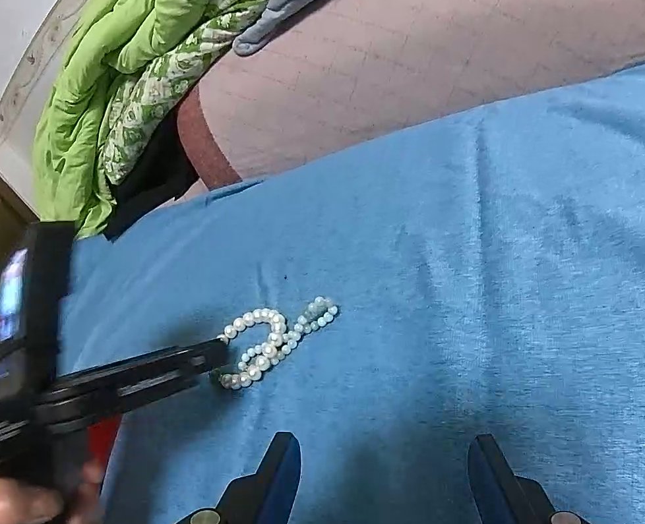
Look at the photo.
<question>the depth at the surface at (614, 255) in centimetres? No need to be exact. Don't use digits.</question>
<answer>seventeen centimetres</answer>
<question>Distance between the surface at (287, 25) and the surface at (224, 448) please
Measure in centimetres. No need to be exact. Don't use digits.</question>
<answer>forty-six centimetres</answer>
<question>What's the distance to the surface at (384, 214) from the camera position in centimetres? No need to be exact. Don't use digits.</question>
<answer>thirty centimetres</answer>
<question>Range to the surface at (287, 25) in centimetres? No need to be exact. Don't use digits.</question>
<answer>forty-four centimetres</answer>
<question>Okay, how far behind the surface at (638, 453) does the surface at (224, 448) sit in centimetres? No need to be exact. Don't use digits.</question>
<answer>twelve centimetres</answer>
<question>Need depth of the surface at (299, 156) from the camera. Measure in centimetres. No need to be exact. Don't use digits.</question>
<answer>fifty-one centimetres</answer>
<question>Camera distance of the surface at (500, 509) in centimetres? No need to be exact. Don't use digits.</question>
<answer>seven centimetres</answer>
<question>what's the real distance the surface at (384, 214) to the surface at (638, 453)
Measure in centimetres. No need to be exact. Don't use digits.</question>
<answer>twenty-three centimetres</answer>
